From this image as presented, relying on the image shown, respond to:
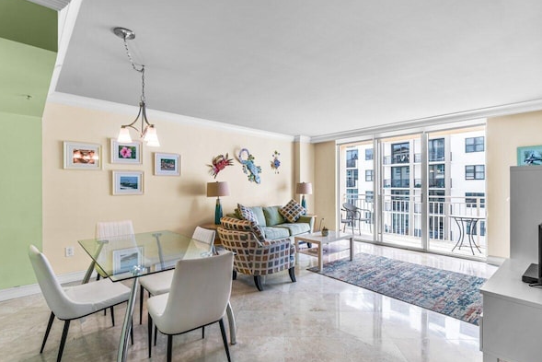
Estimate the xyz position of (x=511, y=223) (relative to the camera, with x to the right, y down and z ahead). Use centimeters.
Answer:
(235, 42, 263)

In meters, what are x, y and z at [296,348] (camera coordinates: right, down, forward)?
(0.21, 1.35, 2.12)

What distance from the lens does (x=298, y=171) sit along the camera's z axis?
21.5 feet

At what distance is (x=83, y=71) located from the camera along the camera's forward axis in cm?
279

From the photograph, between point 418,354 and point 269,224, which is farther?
point 269,224

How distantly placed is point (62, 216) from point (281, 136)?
173 inches

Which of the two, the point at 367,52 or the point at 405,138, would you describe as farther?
the point at 405,138

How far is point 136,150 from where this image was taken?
4071 millimetres

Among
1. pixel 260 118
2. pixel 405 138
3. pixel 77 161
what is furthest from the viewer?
pixel 405 138

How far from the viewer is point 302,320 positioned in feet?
8.42

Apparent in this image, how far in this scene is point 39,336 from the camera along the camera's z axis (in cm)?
224

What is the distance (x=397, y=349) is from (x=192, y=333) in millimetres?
1718

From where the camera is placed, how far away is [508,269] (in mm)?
2313

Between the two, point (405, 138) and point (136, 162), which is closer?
point (136, 162)

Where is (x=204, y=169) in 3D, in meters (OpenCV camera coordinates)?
(-1.23, -0.20, 4.90)

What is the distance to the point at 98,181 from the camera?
3.72 meters

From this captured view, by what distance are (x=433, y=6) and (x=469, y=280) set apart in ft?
11.3

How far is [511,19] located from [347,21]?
1147mm

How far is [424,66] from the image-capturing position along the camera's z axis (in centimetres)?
268

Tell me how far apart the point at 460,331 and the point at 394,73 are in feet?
8.37

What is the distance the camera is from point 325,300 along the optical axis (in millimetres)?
3001

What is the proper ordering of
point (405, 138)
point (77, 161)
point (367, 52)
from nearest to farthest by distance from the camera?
point (367, 52) → point (77, 161) → point (405, 138)

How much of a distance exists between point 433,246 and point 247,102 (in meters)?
4.68
